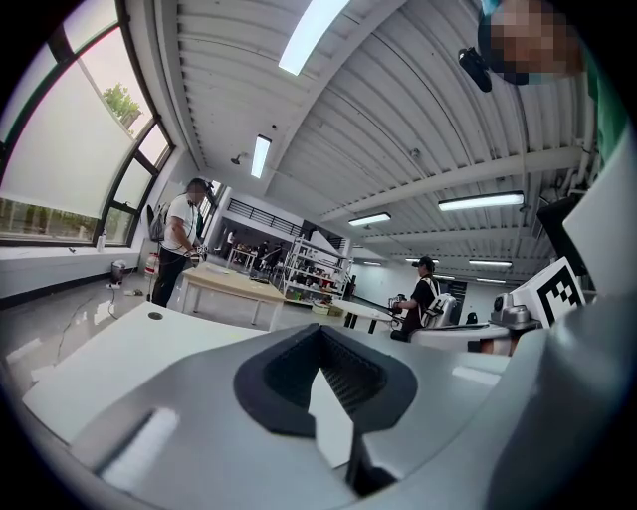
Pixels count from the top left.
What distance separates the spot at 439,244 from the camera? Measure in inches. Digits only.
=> 140.7
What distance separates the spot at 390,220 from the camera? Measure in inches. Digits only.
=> 138.7
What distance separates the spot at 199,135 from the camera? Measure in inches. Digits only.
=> 81.3
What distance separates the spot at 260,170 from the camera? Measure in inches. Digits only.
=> 94.2
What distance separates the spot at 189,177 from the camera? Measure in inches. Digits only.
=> 110.5
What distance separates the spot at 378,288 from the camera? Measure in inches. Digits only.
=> 195.0
